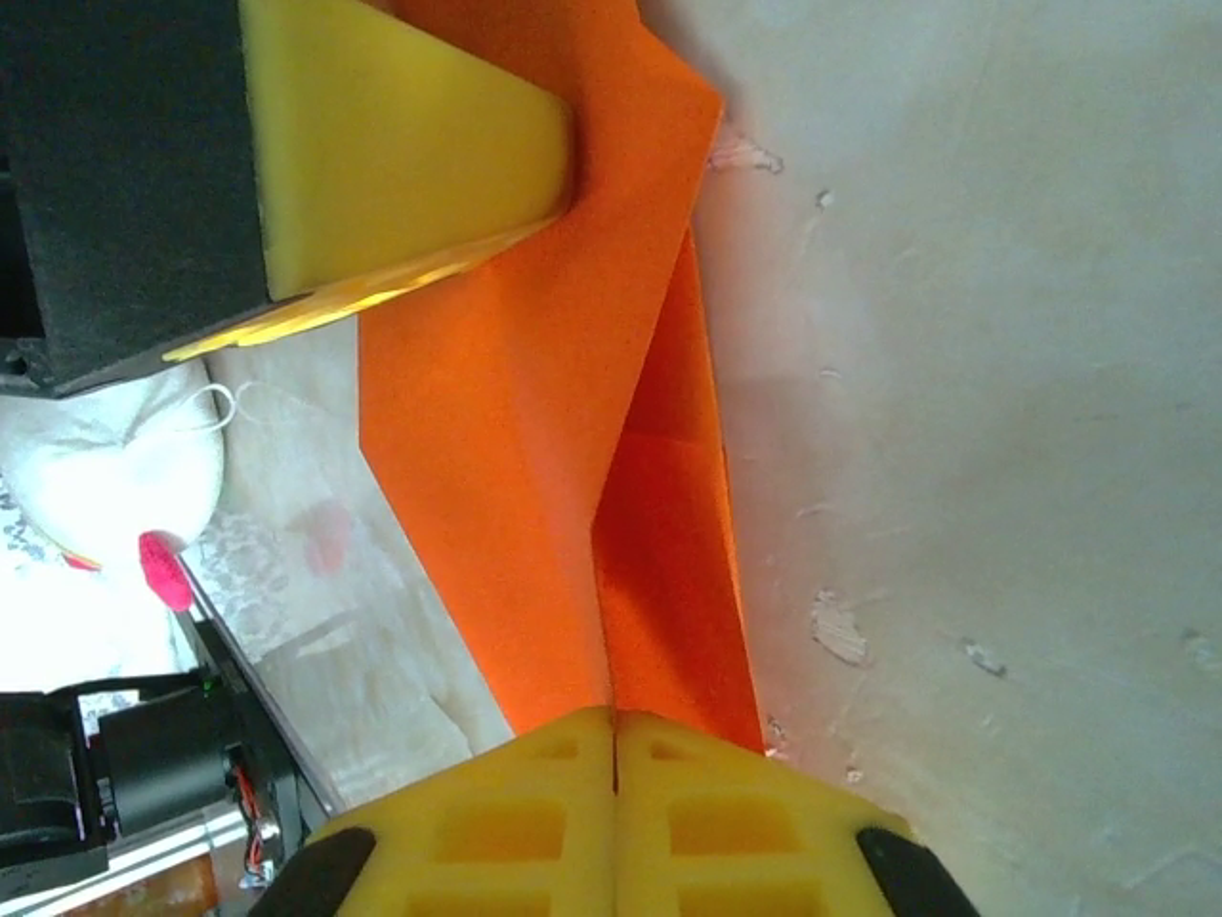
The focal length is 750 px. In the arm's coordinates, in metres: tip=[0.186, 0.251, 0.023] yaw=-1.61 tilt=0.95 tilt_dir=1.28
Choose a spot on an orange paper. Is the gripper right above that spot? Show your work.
Orange paper: pixel (541, 434)
Where the gripper would land: (682, 720)
Gap right in the picture ≈ -0.032 m
Gap up in the picture ≈ 0.034 m
Picture right, in the arm's axes = (cos(yaw), sin(yaw)) = (cos(-1.61), sin(-1.61)) = (-0.039, -0.999)
Picture up, in the arm's axes = (-sin(yaw), cos(yaw)) = (0.999, -0.039)
Move = gap right × picture right + gap up × picture up = -0.032 × (-0.039, -0.999) + 0.034 × (0.999, -0.039) = (0.035, 0.031) m
Goal = tip + move = (0.186, 0.251) + (0.035, 0.031) = (0.221, 0.282) m
Distance to move = √(0.035² + 0.031²) = 0.047 m
Lined up (within 0.02 m)? 0.047 ≥ 0.02, so no
